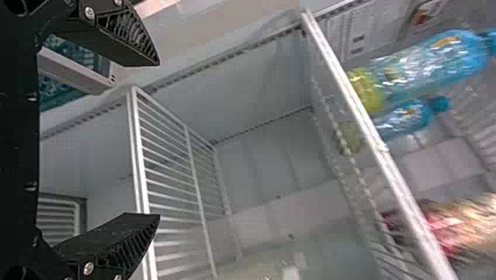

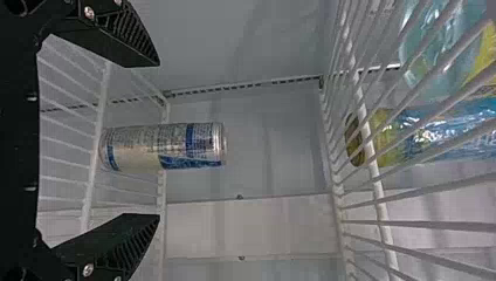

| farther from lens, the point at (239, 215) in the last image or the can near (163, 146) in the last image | point at (239, 215) in the last image |
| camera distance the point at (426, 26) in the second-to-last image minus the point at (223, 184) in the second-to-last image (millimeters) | -192 |
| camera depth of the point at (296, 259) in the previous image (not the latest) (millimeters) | 428 |
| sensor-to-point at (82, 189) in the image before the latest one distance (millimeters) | 715 |
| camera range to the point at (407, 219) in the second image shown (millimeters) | 360 |
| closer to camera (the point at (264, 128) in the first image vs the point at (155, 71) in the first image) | point at (155, 71) in the first image |
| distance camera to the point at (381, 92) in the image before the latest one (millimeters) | 304 |
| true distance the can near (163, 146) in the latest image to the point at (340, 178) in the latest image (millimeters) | 254 |
